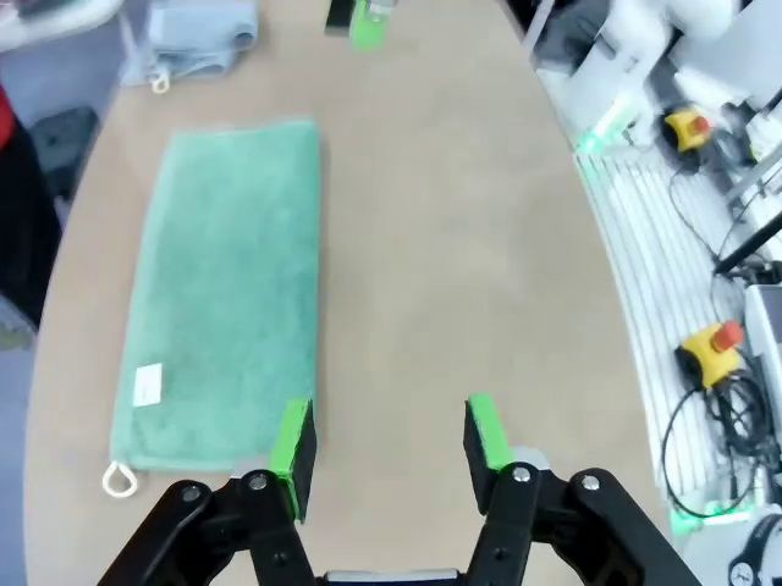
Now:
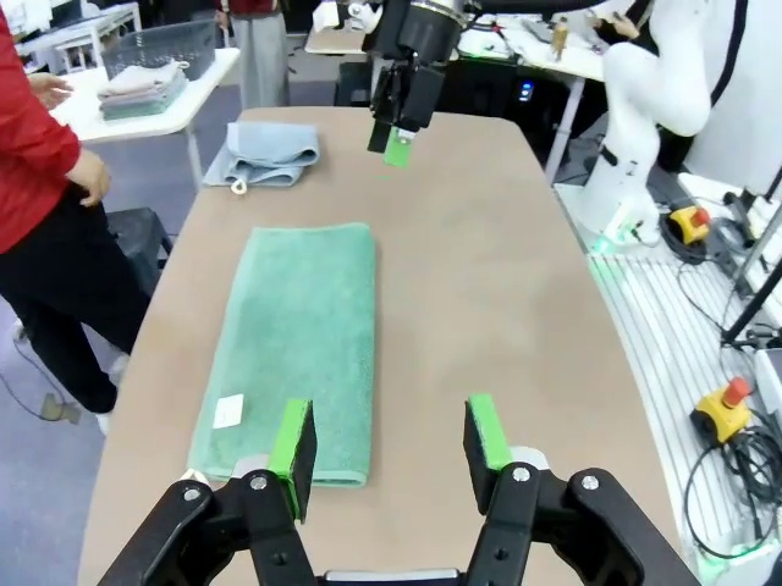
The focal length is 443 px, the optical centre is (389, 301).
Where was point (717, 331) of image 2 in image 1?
[708, 256]
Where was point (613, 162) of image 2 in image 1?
[611, 56]
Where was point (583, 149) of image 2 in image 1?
[563, 25]
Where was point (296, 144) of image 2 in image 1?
[230, 27]
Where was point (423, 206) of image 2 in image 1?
[382, 97]
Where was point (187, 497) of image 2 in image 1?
on the gripper
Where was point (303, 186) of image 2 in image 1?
[237, 74]
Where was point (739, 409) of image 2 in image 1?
[728, 354]
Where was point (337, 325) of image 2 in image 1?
[273, 260]
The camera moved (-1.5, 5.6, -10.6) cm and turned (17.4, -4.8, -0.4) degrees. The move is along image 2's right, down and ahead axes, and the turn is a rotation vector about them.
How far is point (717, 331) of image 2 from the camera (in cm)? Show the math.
Match in image 1: (708, 256)
Lens distortion: too large to triangulate
Estimated depth ≈ 73.6 cm
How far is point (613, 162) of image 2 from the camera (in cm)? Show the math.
Match in image 1: (611, 56)
Lens distortion: too large to triangulate
Estimated depth ≈ 76.6 cm
